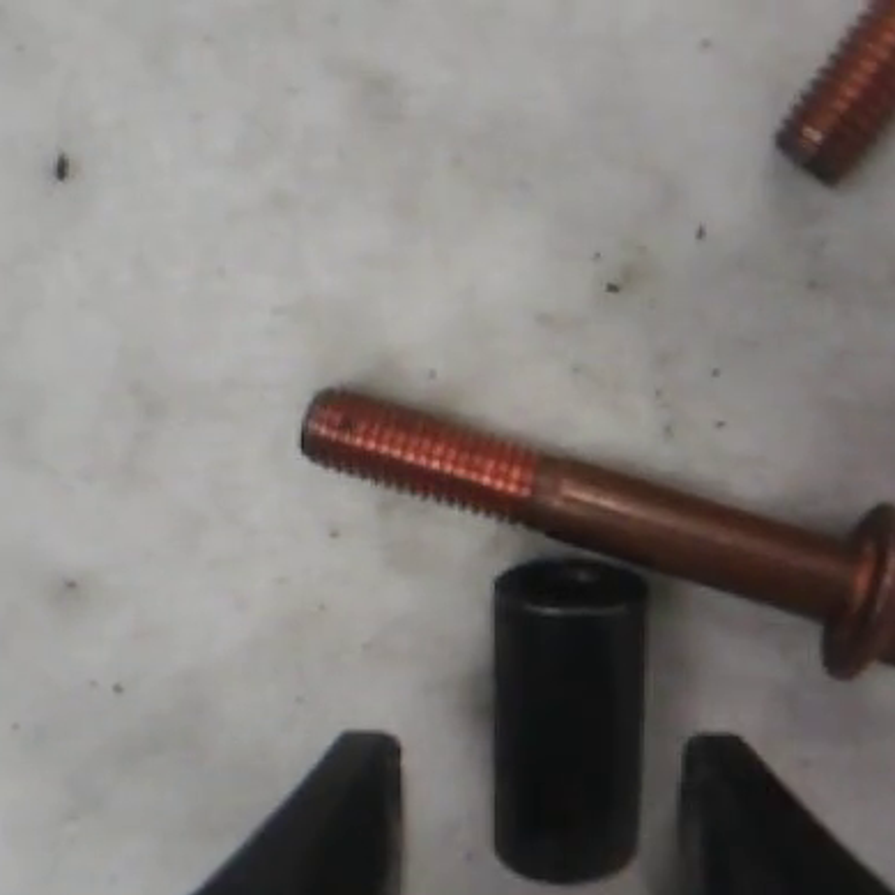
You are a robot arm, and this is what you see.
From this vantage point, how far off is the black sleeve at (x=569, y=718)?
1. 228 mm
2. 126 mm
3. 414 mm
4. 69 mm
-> 2.
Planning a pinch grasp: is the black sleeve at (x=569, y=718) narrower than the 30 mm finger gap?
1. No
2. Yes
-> 2.
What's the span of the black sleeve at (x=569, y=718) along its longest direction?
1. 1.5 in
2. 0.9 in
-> 1.
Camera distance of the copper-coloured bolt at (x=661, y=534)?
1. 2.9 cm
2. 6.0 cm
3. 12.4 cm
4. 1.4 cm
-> 3.
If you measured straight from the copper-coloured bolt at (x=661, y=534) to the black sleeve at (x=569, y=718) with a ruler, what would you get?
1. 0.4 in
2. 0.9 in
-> 2.
